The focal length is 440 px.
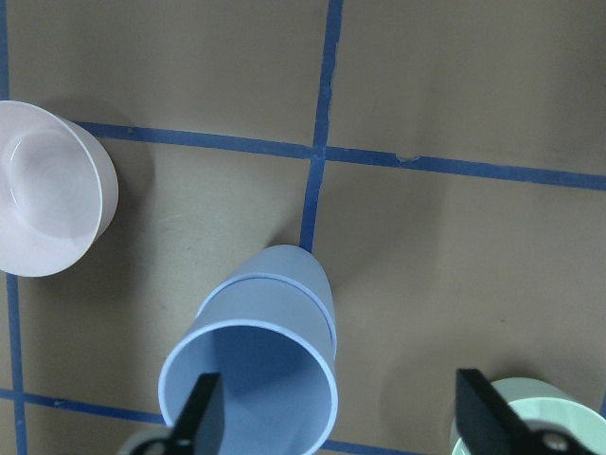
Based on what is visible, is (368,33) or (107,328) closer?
(368,33)

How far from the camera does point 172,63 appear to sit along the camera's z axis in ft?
1.015

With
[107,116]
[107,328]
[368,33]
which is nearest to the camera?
[368,33]

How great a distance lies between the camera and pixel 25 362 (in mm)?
374

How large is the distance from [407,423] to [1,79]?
40.8 centimetres

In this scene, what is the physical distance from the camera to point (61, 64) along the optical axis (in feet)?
1.040

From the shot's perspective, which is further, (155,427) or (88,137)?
(155,427)

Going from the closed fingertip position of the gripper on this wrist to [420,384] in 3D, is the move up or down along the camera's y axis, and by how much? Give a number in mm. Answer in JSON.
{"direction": "down", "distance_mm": 64}

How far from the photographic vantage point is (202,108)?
314 mm

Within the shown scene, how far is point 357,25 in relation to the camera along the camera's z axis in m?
0.293

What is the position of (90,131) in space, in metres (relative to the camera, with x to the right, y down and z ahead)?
(-0.158, -0.072, 0.325)

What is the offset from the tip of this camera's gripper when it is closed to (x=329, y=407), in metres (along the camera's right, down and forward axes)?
(-0.001, 0.019, 0.029)

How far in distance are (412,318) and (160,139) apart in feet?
0.755

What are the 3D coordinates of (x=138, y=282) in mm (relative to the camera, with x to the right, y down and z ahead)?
(-131, 43, 348)

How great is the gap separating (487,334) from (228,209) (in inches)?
8.49

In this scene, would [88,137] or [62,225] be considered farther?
[62,225]

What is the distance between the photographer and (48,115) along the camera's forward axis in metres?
0.288

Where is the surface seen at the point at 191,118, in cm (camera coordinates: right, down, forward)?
(-8.1, -8.0, 31.7)

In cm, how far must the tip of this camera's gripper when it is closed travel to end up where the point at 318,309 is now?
6.9

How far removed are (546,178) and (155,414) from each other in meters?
0.358

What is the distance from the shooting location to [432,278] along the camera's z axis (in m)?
0.325

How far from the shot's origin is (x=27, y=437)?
0.390 metres

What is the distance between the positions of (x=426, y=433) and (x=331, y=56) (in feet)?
0.978

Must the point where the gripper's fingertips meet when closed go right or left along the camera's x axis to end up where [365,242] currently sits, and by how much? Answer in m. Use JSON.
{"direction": "right", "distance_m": 0.033}

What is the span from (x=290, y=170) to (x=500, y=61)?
158mm

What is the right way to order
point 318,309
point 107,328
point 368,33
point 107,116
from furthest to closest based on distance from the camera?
point 107,328, point 107,116, point 368,33, point 318,309

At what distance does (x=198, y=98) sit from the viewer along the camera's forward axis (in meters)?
0.313
